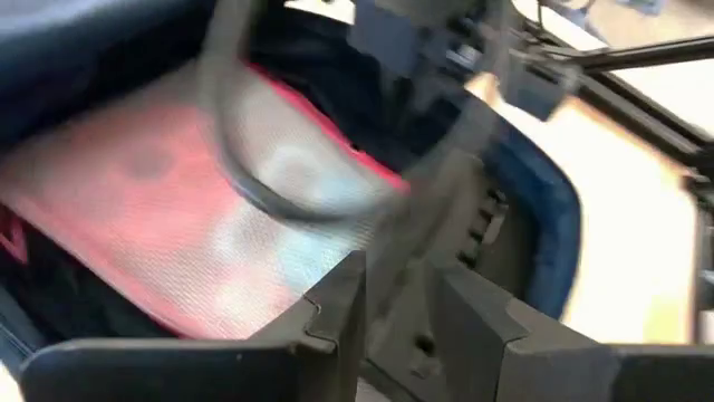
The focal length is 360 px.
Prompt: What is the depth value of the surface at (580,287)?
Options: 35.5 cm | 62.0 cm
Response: 35.5 cm

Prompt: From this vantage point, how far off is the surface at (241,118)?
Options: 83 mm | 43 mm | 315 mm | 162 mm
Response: 315 mm

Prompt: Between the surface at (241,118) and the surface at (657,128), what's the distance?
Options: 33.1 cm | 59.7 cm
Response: 59.7 cm

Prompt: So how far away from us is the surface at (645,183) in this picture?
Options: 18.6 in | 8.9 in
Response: 18.6 in

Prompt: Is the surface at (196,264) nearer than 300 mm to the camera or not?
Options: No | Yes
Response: Yes

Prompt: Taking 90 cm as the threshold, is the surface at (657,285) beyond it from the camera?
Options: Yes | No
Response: No

